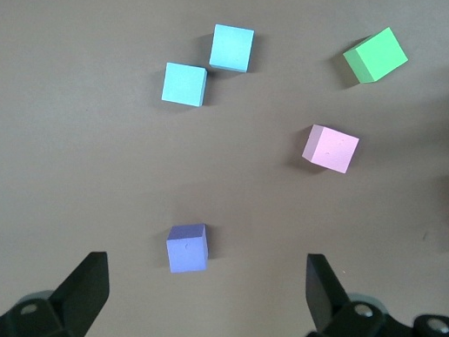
Scrolling through this picture from its upper end, which of the light blue block at pixel x=231, y=43 or the light blue cube at pixel x=187, y=246 do you come across first?
A: the light blue block
B: the light blue cube

A

Looking through the back of a transparency of this image, is the light blue cube at pixel x=187, y=246 on the left or right of the green block at pixel x=378, y=54?
A: left
B: right

B

Moving the center of a region of interest from the light blue cube at pixel x=187, y=246 over to the green block at pixel x=378, y=54, is the horizontal move to the right or left?
A: right
B: left

A

If someone who confuses left with right were asked to point at the object on the left here, which would they point at, the pink block at pixel x=331, y=148 or the light blue block at pixel x=231, y=43?
A: the pink block
B: the light blue block

A

